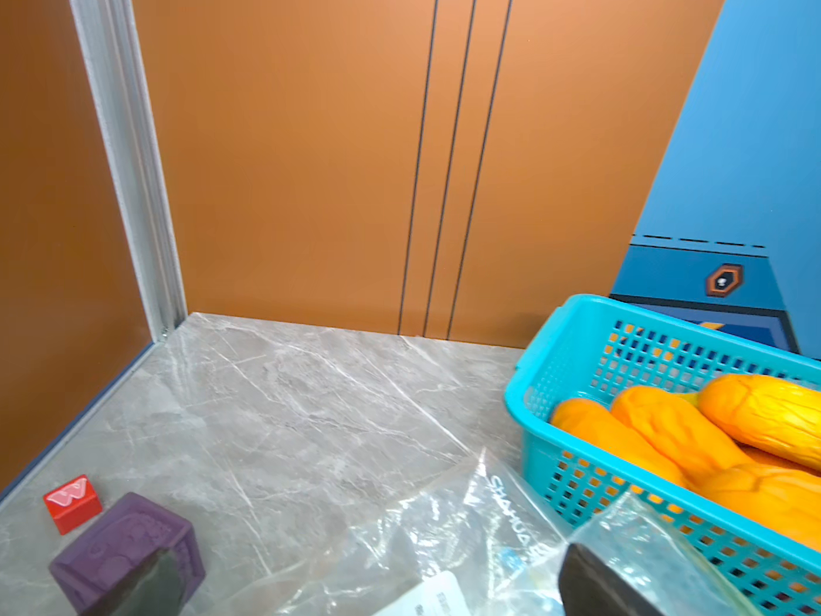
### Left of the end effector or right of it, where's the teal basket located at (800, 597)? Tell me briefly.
Going by the photo, right.

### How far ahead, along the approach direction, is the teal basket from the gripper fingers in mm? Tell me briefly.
Looks like 73mm.

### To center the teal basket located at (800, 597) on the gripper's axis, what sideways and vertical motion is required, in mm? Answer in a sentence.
It's 239mm right and 130mm down.

